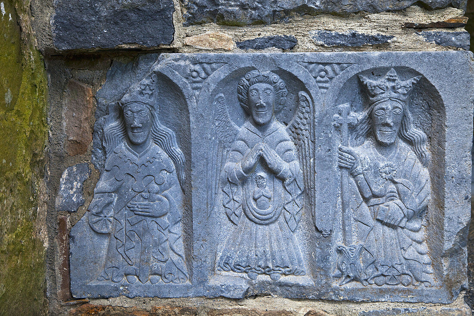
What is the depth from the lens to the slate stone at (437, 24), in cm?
227.0
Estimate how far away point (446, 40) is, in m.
2.271
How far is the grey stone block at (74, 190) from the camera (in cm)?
247.5
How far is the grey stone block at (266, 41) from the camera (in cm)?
231.6
